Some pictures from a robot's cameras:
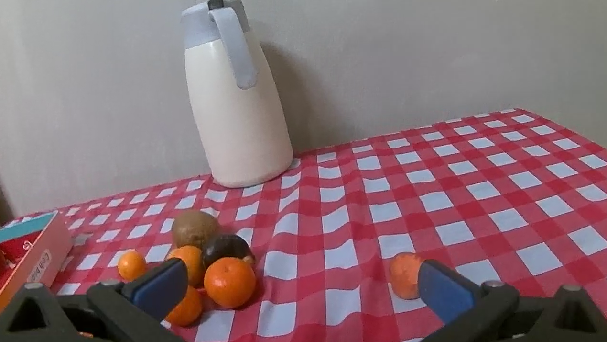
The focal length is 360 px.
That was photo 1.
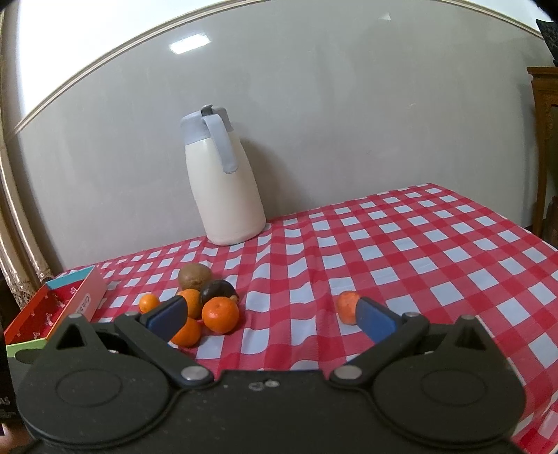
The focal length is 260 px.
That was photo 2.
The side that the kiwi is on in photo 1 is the left.
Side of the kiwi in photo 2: left.
